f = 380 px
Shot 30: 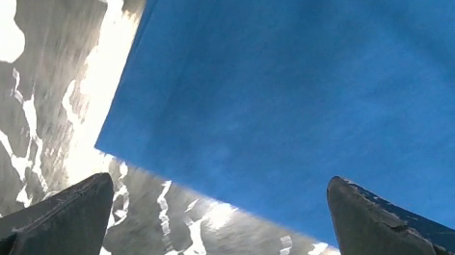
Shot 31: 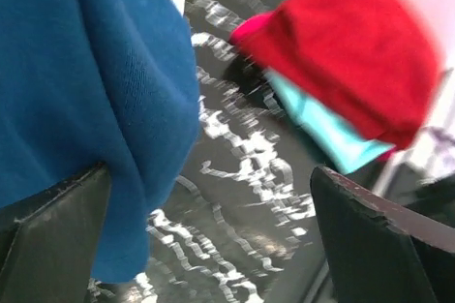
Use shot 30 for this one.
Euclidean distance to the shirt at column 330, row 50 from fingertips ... 3.8 in
